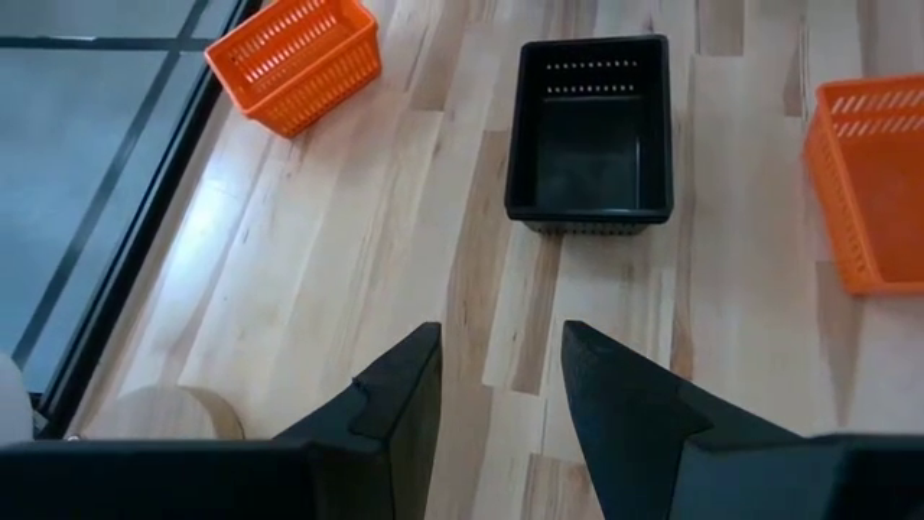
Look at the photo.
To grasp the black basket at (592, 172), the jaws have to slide right.
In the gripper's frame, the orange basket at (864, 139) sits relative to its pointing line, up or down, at 24 millimetres up.
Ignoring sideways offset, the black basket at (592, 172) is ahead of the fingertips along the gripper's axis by 306 millimetres.
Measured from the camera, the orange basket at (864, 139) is 360 millimetres away.
